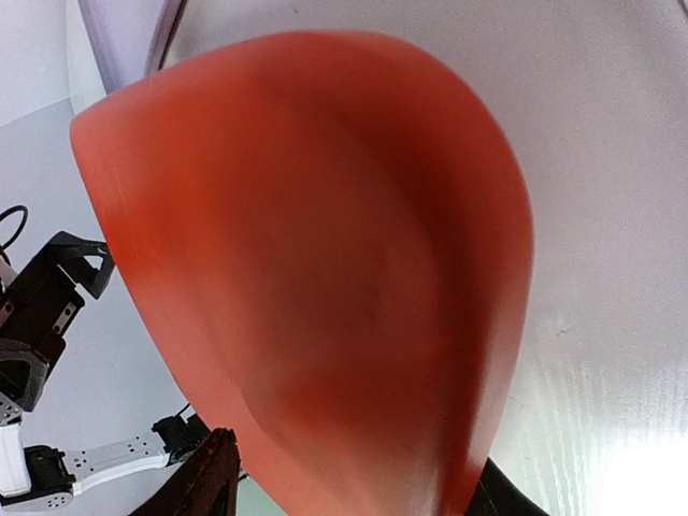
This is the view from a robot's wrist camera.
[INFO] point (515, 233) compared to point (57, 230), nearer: point (515, 233)
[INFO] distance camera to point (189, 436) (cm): 60
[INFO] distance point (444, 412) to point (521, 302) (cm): 4
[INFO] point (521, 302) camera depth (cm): 9
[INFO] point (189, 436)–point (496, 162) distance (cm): 71
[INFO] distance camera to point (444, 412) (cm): 9
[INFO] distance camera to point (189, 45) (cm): 16
